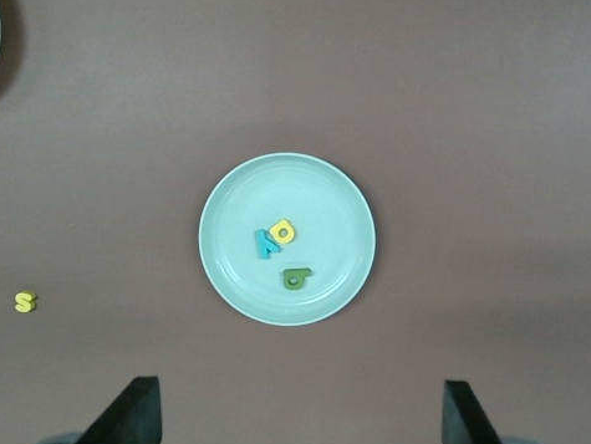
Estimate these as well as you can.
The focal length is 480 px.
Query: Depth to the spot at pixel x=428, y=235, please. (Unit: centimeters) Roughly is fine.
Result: 55
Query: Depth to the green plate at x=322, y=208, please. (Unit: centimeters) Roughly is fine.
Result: 55
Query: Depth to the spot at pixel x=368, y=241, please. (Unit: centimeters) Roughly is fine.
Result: 54
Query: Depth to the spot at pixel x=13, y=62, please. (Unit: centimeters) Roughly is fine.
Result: 57
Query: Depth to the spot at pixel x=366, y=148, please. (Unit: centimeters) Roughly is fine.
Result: 54
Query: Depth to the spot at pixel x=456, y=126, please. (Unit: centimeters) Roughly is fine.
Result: 53
